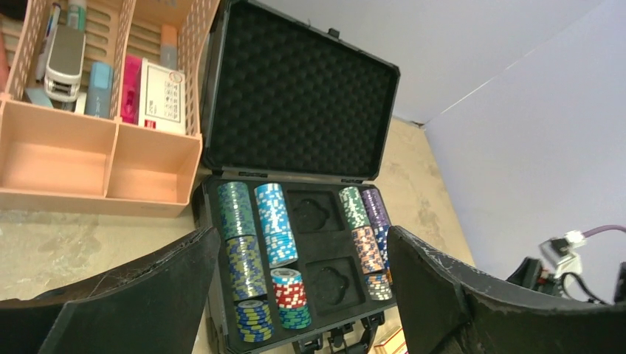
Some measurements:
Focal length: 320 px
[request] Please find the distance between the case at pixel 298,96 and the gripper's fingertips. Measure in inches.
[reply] roughly 13.8 inches
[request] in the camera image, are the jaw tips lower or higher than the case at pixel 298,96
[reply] lower
